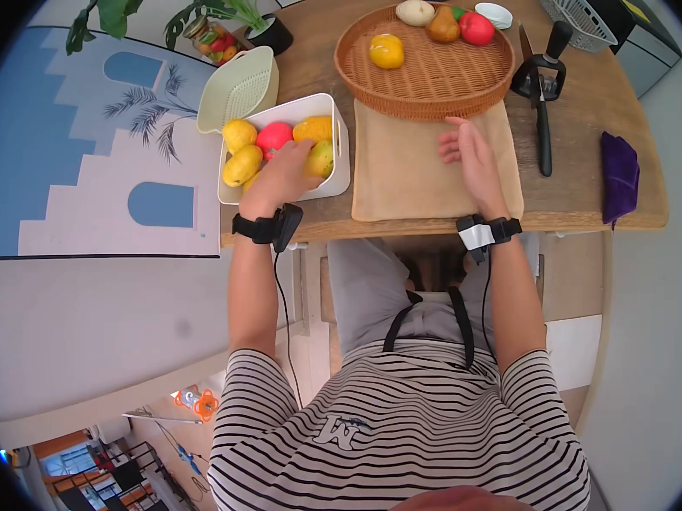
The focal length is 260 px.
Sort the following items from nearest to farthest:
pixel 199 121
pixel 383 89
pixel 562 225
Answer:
pixel 562 225 < pixel 383 89 < pixel 199 121

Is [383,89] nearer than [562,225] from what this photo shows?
No

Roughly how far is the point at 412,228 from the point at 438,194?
73mm

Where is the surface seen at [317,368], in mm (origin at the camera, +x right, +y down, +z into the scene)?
(-123, 568, 1232)

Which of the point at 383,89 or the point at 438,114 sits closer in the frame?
the point at 438,114

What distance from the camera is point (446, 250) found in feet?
3.366

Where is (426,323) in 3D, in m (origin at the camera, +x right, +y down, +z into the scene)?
(0.150, 0.120, 0.433)

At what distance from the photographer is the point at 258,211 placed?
0.317m

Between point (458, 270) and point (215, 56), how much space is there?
110.2 centimetres

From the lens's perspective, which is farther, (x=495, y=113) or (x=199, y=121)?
(x=199, y=121)

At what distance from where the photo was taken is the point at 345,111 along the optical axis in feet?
1.537

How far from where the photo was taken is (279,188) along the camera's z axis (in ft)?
1.069

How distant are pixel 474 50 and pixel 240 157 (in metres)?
0.519

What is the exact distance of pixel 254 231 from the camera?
319 millimetres

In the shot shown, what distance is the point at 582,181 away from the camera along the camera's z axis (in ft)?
1.044

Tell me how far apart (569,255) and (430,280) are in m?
0.729

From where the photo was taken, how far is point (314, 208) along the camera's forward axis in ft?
1.619

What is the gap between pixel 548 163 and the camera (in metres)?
0.329

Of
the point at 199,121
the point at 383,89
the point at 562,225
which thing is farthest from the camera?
the point at 199,121

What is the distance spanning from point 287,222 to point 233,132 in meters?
0.223

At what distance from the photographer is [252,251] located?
1.063ft

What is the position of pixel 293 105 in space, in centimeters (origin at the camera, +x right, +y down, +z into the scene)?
(-8.7, -26.8, 40.8)

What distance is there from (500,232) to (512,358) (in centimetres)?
18.4
